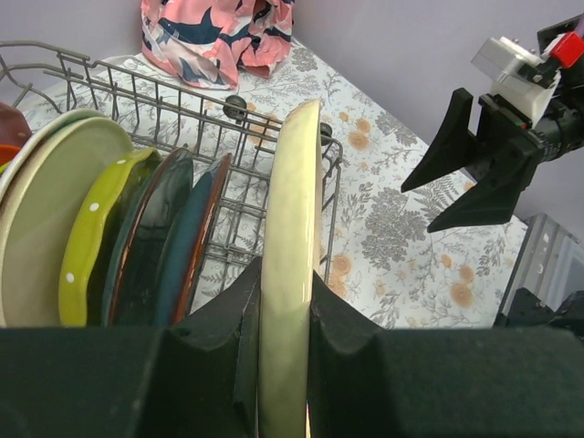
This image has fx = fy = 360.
**Give the range difference of point x=317, y=26 relative to point x=432, y=26. Report lengths in cm. A rough figure will do.**
12 centimeters.

**I'd like to know the distance between point x=166, y=212 and point x=310, y=177. Report lengths in cm. A rough figure will do.**
19 centimeters.

**How far back from the lens is point x=540, y=74 (cm)? A rough figure will do.**
26 centimeters.

**Quick one: depth of point x=125, y=78 (cm)? A rough figure will do.**
54 centimeters.

**How far apart are point x=238, y=349 and point x=317, y=26 in real space, point to point (cm)? A rough figure will do.**
76 centimeters.

**Quick sanity check: point x=238, y=349 more than 3 centimeters out from the camera?**
Yep.

**Compare the depth of point x=166, y=212 and point x=310, y=177; which is closer to the camera?**
Point x=310, y=177.

**How long would a straight line from point x=540, y=74 to point x=432, y=26 be (cm)? A rough figure will do.**
39 centimeters.

